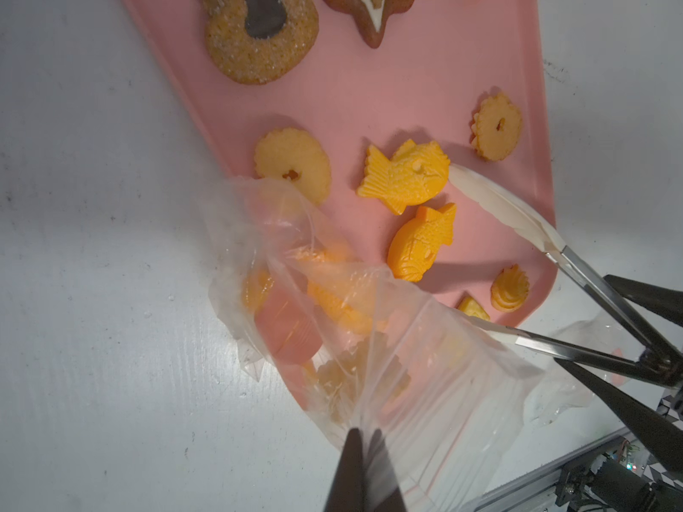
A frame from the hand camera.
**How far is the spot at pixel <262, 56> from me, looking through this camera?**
13.8 cm

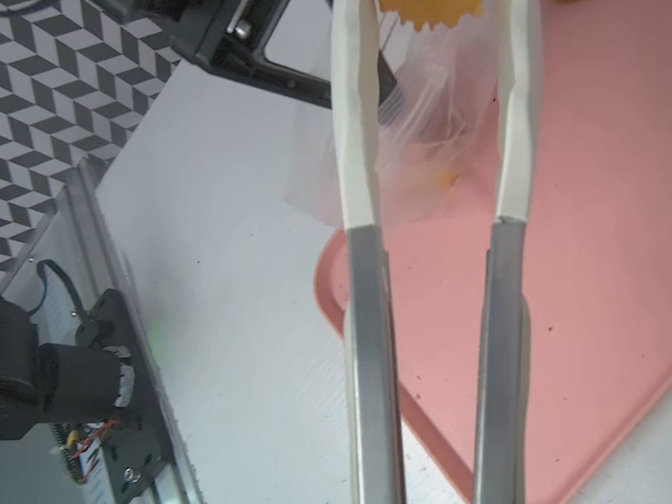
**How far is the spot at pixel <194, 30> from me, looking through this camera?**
18.3 cm

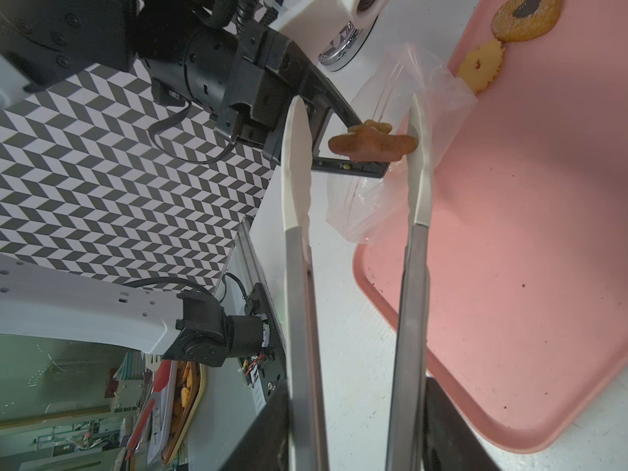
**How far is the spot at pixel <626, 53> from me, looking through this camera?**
15.0 cm

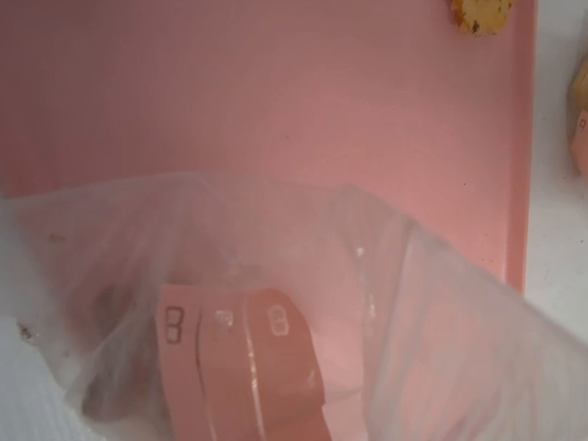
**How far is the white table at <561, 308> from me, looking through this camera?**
26.3 cm

